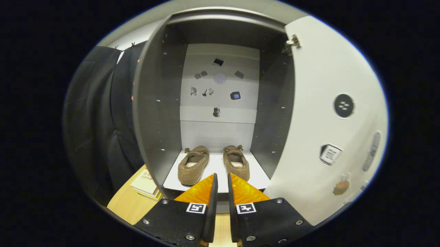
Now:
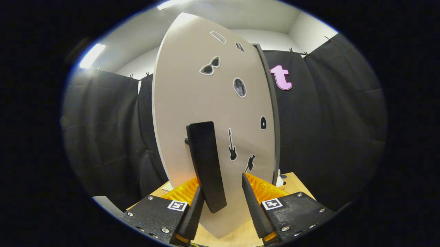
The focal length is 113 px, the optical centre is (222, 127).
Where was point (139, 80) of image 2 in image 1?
[122, 51]
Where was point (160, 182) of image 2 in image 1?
[131, 170]
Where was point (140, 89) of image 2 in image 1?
[120, 60]
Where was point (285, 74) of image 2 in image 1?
hidden
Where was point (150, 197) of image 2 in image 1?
on the gripper
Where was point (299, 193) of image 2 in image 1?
on the gripper
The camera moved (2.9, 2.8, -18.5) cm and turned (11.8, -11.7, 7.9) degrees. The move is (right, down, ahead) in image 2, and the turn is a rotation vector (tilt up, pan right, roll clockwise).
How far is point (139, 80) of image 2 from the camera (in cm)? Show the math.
Same point in image 1: (122, 51)
Lens distortion: too large to triangulate
Depth by eye ≈ 97.2 cm
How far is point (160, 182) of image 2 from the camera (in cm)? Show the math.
Same point in image 1: (131, 170)
Lens distortion: too large to triangulate
Depth by eye ≈ 93.0 cm
